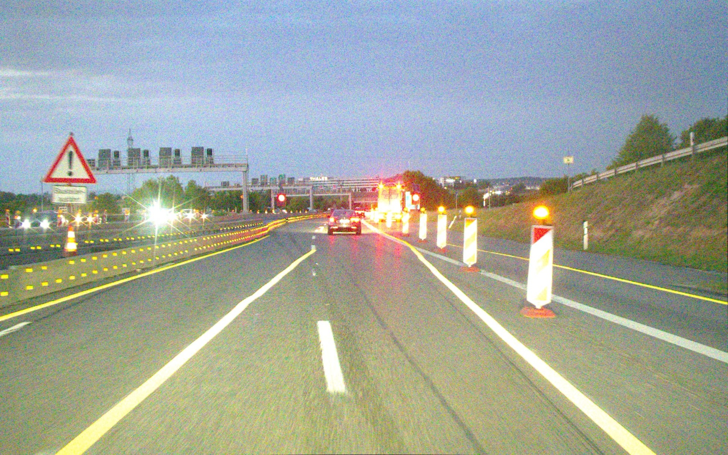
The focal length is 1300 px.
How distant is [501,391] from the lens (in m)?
10.6

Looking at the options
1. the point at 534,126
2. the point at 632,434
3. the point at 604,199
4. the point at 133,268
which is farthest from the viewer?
the point at 604,199

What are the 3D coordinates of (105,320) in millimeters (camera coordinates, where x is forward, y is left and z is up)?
(16755, 3302, -1255)

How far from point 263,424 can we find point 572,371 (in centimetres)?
393

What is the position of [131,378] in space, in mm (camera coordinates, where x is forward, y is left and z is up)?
(11307, 2001, -1341)

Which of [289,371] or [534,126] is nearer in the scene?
[289,371]

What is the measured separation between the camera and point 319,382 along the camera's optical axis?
1111cm

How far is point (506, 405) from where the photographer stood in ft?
32.6

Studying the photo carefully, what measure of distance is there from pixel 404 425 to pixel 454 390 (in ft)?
5.45

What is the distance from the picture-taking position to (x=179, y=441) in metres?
8.27

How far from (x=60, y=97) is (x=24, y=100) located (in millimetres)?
727

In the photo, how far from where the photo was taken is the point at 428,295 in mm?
21848

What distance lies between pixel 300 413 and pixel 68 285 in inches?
543

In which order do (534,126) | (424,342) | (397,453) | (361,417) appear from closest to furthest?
1. (397,453)
2. (361,417)
3. (424,342)
4. (534,126)

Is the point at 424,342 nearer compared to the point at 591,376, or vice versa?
the point at 591,376

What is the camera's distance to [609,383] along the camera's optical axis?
11.0m

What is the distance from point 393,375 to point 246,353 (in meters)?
2.24

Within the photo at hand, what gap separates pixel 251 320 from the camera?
16.8 m

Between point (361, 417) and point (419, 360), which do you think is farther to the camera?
point (419, 360)

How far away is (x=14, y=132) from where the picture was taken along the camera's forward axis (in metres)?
27.2

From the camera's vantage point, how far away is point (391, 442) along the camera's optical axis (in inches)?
327

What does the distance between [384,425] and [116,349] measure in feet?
17.3

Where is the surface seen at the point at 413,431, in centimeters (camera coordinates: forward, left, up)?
(881, -35, -140)
